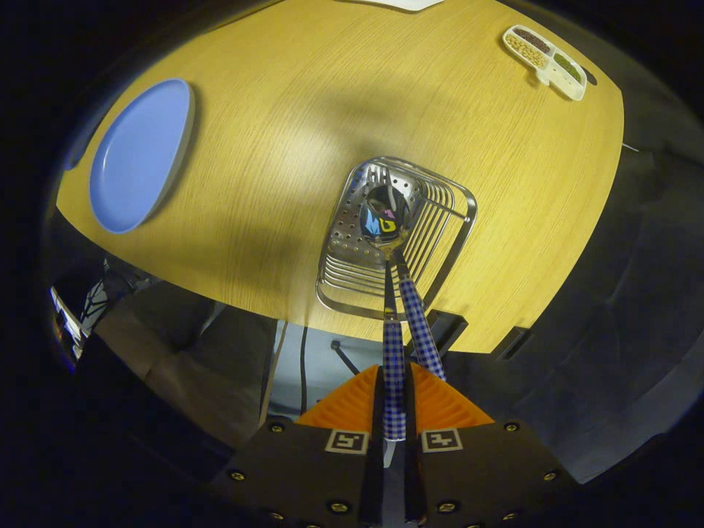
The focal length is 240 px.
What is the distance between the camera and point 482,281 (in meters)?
0.264

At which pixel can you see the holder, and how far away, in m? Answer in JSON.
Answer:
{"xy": [461, 220], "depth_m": 0.229}

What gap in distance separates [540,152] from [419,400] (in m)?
0.304

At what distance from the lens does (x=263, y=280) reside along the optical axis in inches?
9.86

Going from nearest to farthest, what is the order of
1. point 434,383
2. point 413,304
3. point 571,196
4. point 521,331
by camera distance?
point 434,383 < point 413,304 < point 571,196 < point 521,331

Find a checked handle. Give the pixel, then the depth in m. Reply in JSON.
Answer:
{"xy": [394, 345], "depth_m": 0.133}

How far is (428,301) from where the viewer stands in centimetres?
27.5

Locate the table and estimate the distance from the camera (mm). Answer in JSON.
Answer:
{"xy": [274, 132], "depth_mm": 178}

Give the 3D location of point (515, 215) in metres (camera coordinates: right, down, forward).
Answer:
(0.182, -0.066, 0.223)

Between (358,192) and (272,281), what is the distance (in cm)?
13.8

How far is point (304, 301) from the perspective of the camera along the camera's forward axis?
26.7 centimetres

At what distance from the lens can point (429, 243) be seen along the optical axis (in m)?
0.242

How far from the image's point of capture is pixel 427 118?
6.92 inches

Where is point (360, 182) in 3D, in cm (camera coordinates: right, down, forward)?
(0.5, -8.4, 20.4)

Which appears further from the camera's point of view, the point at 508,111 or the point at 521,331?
the point at 521,331

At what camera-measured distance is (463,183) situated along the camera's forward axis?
20.7 cm

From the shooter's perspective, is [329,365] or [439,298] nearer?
[439,298]

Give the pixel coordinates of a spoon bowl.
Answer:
(382, 216)

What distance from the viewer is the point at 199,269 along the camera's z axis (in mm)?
238

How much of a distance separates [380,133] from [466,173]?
3.73 inches

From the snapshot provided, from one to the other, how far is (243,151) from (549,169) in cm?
33.2
